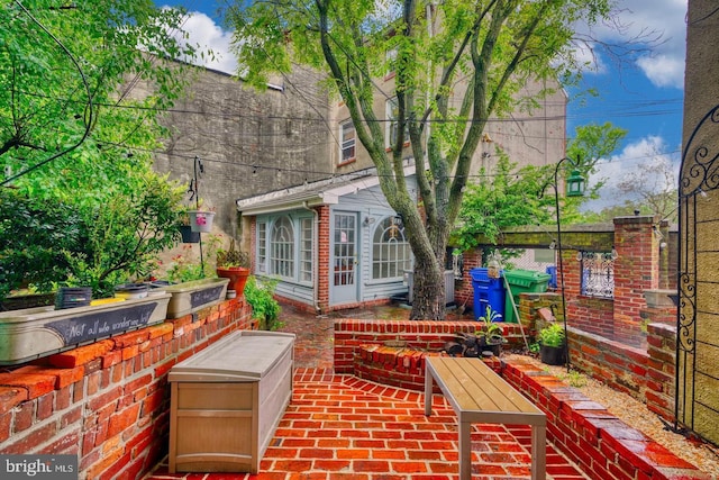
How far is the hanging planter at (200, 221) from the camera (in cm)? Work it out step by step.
Edge pixels: (188, 214), (215, 214)
Real span: about 27.5 cm
Apparent span = 215 - 188 = 27 px
Focal length: about 320 px
Distance = focal length * real span / apparent span = 320 * 27.5 / 27 = 325.9 cm
